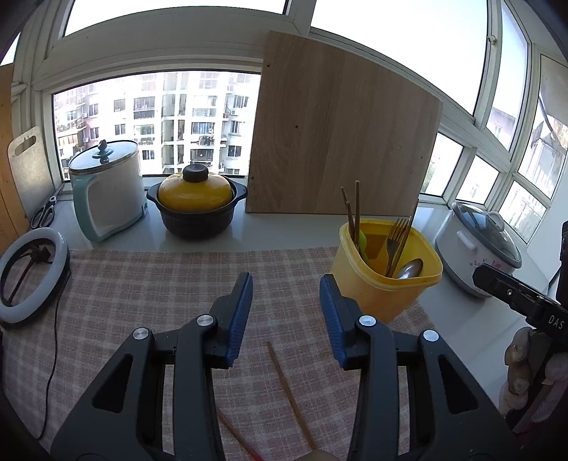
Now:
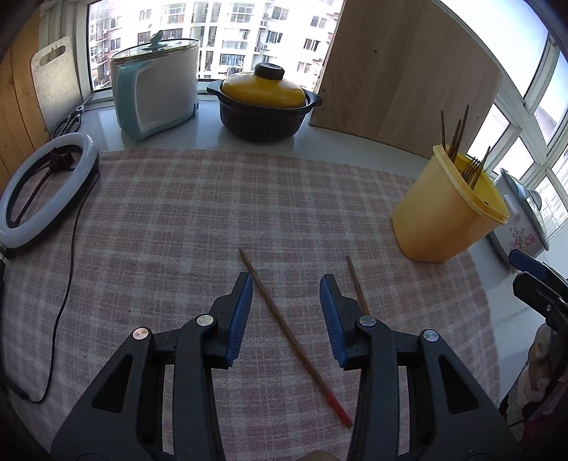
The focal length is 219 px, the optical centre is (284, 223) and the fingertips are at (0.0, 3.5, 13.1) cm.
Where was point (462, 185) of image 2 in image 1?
[363, 268]
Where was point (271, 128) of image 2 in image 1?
[203, 228]
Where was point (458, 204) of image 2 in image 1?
[365, 285]
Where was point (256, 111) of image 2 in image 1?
[185, 216]
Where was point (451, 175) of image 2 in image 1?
[352, 258]
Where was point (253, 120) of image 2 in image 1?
[185, 224]
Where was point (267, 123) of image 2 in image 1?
[200, 223]
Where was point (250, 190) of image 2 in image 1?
[184, 290]
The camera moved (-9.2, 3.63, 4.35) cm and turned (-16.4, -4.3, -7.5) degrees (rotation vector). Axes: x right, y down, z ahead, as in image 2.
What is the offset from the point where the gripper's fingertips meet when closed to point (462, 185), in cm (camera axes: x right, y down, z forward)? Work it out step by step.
In image 1: (363, 268)
Lens distortion: too large to triangulate
Estimated depth ≈ 17.1 cm
Right of the camera ≈ 18.7 cm
Down from the camera ≈ -4.0 cm
From the fingertips = (right, down, depth) - fingertips = (18.7, -4.0, 17.1) - (0.0, 3.5, 13.1) = (18.7, -7.5, 4.0) cm
Between the fingers? no
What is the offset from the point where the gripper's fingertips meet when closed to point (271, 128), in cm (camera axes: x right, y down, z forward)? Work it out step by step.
In image 1: (203, 228)
Lens distortion: too large to triangulate
Estimated depth ≈ 32.5 cm
Right of the camera ≈ -2.1 cm
Down from the camera ≈ -15.1 cm
From the fingertips = (right, down, depth) - fingertips = (-2.1, -15.1, 32.5) - (0.0, 3.5, 13.1) = (-2.1, -18.6, 19.4) cm
Between the fingers? no
